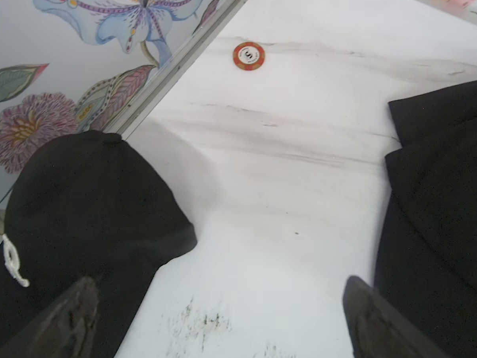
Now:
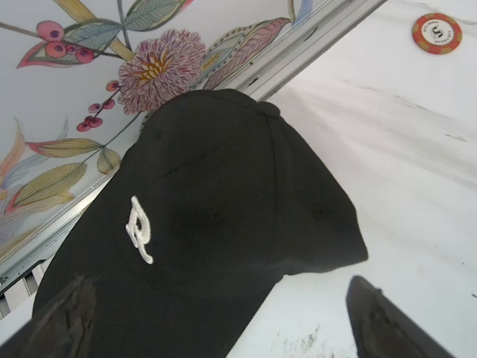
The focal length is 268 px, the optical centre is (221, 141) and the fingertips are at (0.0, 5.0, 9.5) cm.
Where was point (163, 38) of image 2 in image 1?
[25, 103]
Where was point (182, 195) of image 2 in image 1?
[36, 219]
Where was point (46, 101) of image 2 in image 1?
out of view
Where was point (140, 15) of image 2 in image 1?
out of view
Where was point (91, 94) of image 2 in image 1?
out of view
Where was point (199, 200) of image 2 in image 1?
[50, 217]
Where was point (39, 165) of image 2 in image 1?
out of view
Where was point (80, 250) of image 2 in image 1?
out of view
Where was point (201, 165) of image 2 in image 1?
[51, 191]
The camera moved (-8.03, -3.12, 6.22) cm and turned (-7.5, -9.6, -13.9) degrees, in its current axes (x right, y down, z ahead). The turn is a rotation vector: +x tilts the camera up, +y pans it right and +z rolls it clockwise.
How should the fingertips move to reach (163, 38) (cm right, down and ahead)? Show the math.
Match in image 1: (25, 103)
Lens distortion: small
Corrected for the turn = (25, 103) rotated by (7.5, 9.6, 13.9) degrees = (98, 34)
Disparity in x = 98 - 163 = -65 px
Pixels from centre = 98 - 221 = -123 px
Depth = (focal length * move right - pixels from centre * move ahead) / disparity = (268 * (-8.03) - (-123) * 6.22) / (-65) = (-2152.04 - (-765.06)) / (-65) = -1386.98 / (-65) = 21.3 cm
Right of the camera ≈ -4.6 cm
Down from the camera ≈ -7.6 cm
From the fingertips = (right, down, depth) - fingertips = (-4.6, -7.6, 21.3) - (0.0, 5.0, 9.5) = (-4.6, -12.6, 11.8) cm
Would the fingertips close on that exact spot? no
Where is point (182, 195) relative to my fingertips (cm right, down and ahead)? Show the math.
Match in image 1: (36, 219)
Lens distortion: small
Corrected for the turn = (36, 219) rotated by (7.5, 9.6, 13.9) degrees = (91, 141)
Disparity in x = 91 - 182 = -91 px
Pixels from centre = 91 - 221 = -130 px
Depth = (focal length * move right - pixels from centre * move ahead) / disparity = (268 * (-8.03) - (-130) * 6.22) / (-91) = (-2152.04 - (-808.6)) / (-91) = -1343.44 / (-91) = 14.8 cm
Right of the camera ≈ -2.2 cm
Down from the camera ≈ 2.8 cm
From the fingertips = (right, down, depth) - fingertips = (-2.2, 2.8, 14.8) - (0.0, 5.0, 9.5) = (-2.2, -2.2, 5.3) cm
Would the fingertips close on that exact spot? no
